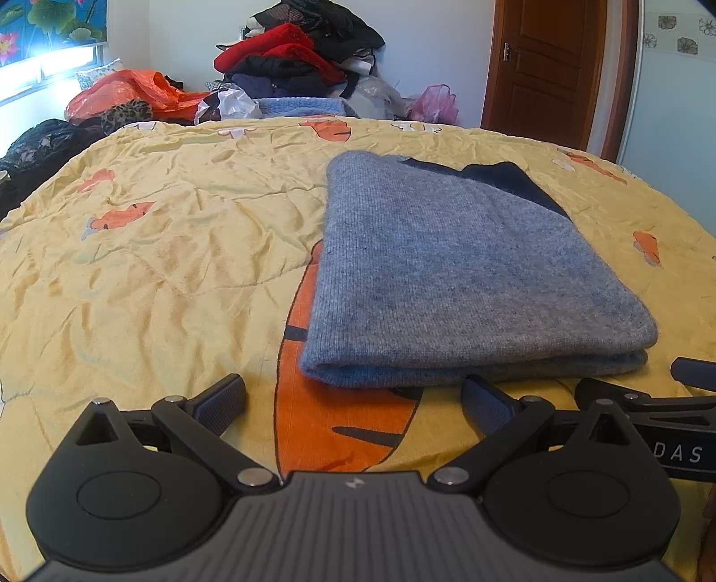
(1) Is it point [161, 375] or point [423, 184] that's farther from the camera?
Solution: point [423, 184]
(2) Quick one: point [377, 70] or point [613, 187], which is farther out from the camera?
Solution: point [377, 70]
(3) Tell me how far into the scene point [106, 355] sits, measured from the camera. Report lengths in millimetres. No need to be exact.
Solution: 149
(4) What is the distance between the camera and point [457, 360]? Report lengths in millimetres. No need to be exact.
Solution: 140
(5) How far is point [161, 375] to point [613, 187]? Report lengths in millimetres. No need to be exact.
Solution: 716
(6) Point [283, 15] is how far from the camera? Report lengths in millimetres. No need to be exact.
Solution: 1333
